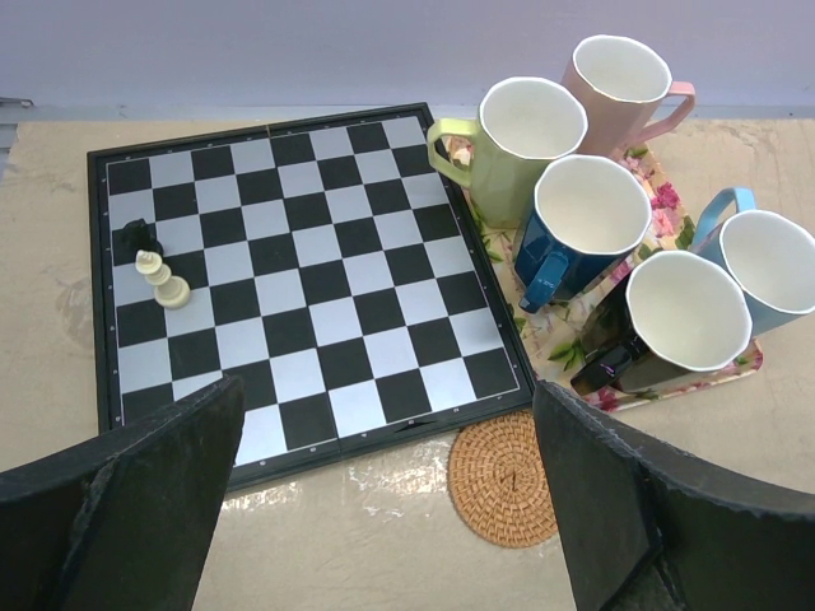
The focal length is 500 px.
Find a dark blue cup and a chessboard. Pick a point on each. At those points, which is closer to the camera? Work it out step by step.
Dark blue cup: pixel (590, 209), depth ~ 37.2 cm
Chessboard: pixel (329, 255), depth ~ 41.5 cm
Compare the depths: 37.2 < 41.5
Answer: dark blue cup
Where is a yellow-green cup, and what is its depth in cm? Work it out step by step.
Location: (530, 124)
Edges: (463, 186), (566, 89)
Span in the image = sqrt((566 - 463)**2 + (186 - 89)**2) = 141 px
True span ~ 11.0 cm
Depth = focal length * true span / span in the image = 500 * 11.0 / 141 = 39.0 cm
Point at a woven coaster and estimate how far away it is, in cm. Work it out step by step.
Location: (497, 477)
Edges: (483, 422), (511, 546)
Span in the image = sqrt((511 - 483)**2 + (546 - 422)**2) = 127 px
True span ~ 9.0 cm
Depth = focal length * true span / span in the image = 500 * 9.0 / 127 = 35.4 cm
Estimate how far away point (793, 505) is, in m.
0.060
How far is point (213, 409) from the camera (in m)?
0.124
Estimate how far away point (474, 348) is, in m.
0.394
